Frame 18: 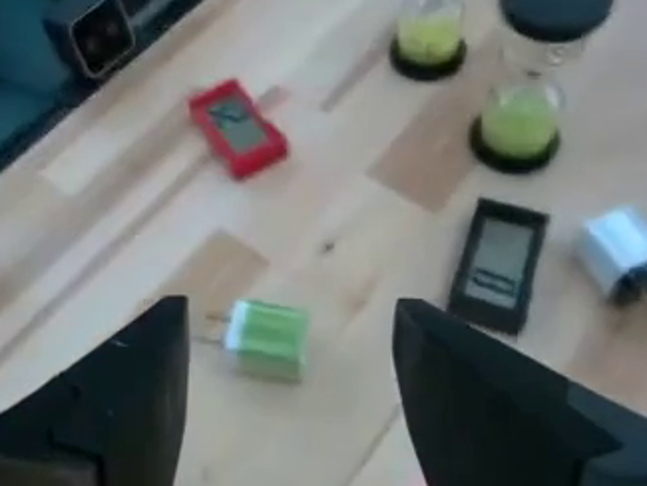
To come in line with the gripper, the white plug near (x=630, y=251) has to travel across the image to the left.
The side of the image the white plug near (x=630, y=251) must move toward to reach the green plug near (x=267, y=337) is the left.
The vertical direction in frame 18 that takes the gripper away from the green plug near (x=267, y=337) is up.
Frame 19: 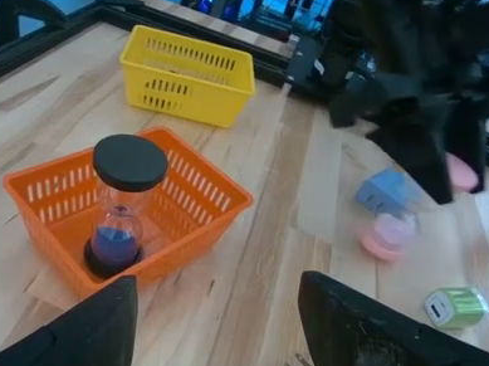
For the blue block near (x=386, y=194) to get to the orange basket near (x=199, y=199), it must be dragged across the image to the left.
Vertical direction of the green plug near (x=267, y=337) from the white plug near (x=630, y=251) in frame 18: down
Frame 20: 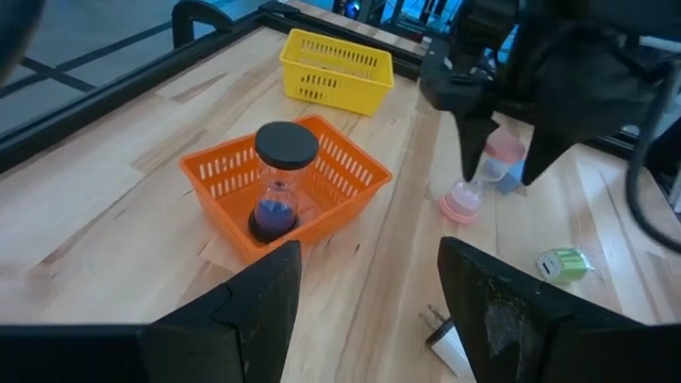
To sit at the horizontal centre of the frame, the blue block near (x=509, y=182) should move left.
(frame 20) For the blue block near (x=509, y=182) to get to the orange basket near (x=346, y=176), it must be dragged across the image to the left.
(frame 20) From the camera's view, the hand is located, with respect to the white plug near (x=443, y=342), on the left.
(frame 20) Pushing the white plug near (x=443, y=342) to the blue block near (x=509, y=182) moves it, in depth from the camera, farther
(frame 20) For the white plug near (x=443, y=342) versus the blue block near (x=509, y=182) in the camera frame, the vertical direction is down.
